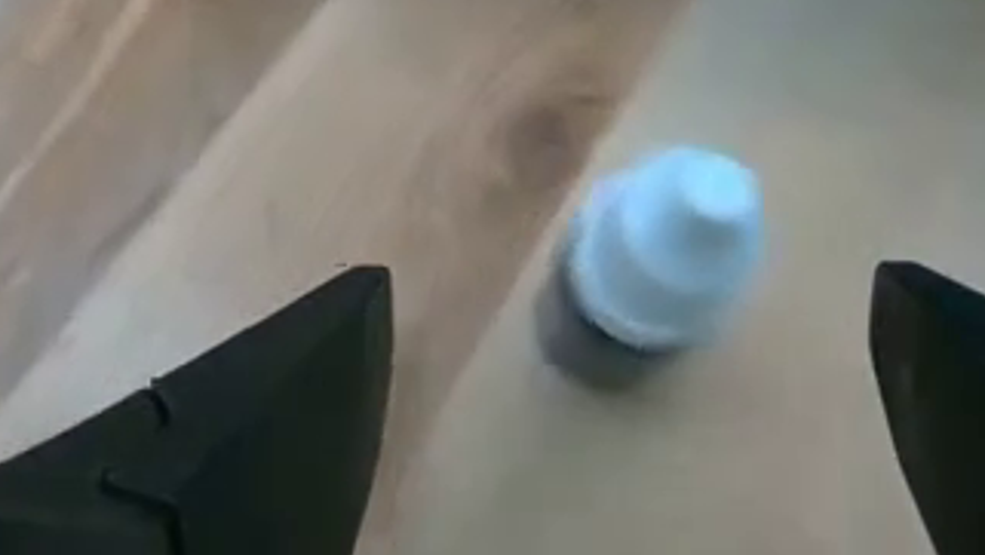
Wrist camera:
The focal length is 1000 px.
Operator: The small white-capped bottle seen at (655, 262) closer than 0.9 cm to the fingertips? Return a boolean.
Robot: False
